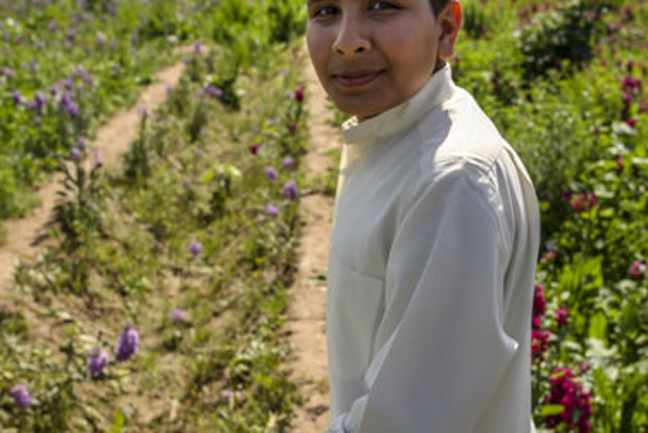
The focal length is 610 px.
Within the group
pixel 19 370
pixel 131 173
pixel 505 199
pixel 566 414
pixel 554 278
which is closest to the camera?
pixel 505 199

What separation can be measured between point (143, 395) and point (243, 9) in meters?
9.85

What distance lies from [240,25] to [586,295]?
30.3 ft

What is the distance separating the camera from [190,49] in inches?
465

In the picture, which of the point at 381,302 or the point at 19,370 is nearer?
the point at 381,302

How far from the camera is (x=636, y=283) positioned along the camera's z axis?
398 centimetres

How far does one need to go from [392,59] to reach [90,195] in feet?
14.8

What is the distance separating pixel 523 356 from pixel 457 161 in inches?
22.5

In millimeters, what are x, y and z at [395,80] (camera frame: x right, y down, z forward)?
(135, -255, 1129)

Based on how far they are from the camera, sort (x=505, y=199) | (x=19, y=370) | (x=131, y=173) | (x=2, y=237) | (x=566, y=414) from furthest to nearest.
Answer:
(x=131, y=173) > (x=2, y=237) > (x=19, y=370) > (x=566, y=414) > (x=505, y=199)

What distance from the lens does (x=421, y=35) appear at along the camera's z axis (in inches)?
43.9

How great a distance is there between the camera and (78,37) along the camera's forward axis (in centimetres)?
1053

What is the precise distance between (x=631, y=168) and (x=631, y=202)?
1.60ft

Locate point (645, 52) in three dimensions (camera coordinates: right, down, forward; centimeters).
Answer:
(461, -235, 840)

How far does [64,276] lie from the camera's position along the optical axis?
14.6ft

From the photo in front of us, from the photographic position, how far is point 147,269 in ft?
15.7

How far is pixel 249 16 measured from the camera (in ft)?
39.9

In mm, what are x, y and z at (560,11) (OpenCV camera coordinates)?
(3552, -3074, 8842)

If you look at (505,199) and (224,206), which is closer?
(505,199)

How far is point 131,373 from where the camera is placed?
12.8 feet

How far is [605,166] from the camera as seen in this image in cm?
503

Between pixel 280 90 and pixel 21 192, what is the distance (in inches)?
138

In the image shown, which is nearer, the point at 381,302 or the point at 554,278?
the point at 381,302
